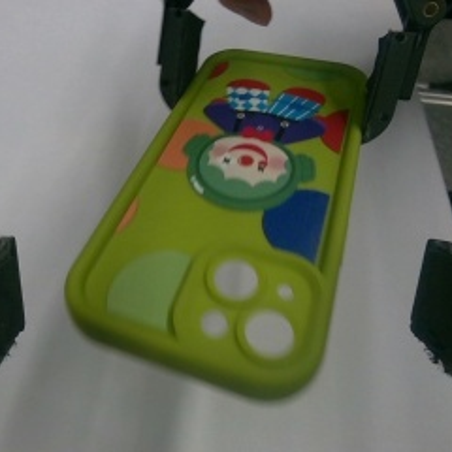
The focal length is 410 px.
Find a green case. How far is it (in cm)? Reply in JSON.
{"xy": [204, 275], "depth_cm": 12.0}
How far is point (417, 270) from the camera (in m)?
0.252
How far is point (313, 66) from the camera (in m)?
0.181
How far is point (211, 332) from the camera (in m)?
0.110
